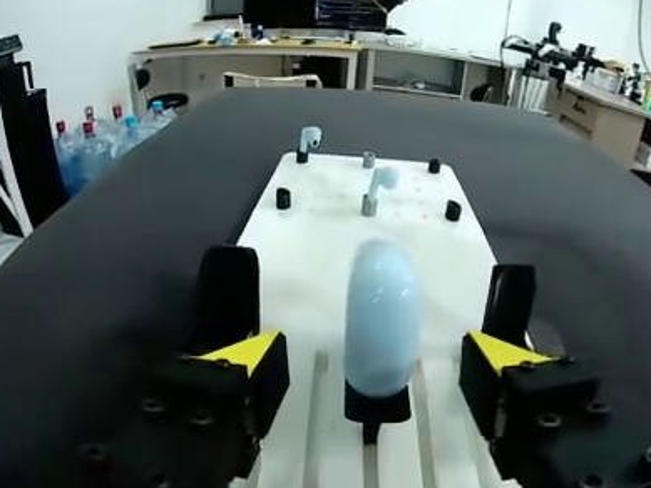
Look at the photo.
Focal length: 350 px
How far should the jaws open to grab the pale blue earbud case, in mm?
roughly 22mm

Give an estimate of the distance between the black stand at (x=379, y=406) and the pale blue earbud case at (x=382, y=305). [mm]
It's about 34mm.

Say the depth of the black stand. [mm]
Around 96mm.

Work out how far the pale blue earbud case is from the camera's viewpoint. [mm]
It's 97mm away.

